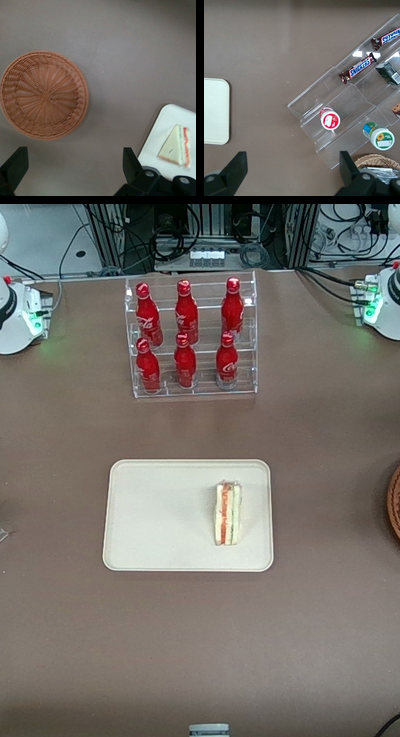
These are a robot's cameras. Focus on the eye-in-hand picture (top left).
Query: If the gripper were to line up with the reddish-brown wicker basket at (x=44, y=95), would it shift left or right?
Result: left
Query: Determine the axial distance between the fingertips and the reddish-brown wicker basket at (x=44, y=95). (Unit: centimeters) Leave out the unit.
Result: 41.2
